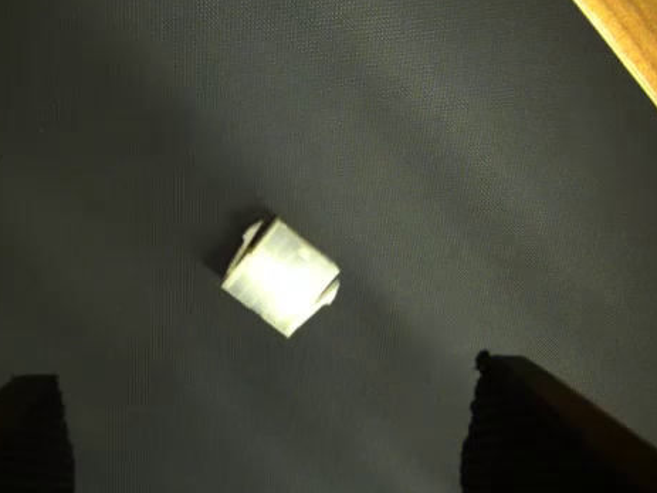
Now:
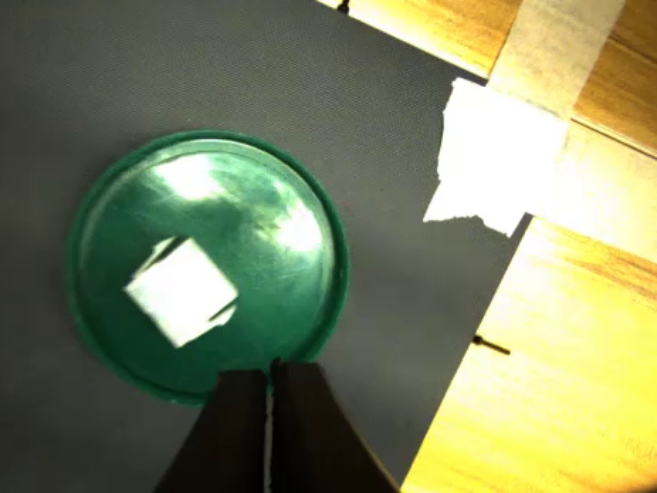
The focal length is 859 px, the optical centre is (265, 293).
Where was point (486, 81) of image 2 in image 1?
out of view
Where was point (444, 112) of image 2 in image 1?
out of view
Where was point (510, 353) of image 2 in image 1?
out of view
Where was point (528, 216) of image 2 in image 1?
out of view
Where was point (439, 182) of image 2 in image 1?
out of view
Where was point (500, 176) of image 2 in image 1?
out of view
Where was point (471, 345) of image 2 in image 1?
out of view
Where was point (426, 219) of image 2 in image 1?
out of view
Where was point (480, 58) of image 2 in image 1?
out of view
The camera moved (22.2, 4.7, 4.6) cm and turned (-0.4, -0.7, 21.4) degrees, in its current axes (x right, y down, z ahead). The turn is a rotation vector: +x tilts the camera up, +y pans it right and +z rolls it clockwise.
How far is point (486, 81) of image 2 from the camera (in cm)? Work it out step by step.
In image 1: out of view, so can't triangulate
Estimated depth ~ 20.3 cm
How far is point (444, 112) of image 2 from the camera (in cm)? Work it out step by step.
In image 1: out of view, so can't triangulate
Estimated depth ~ 20.3 cm
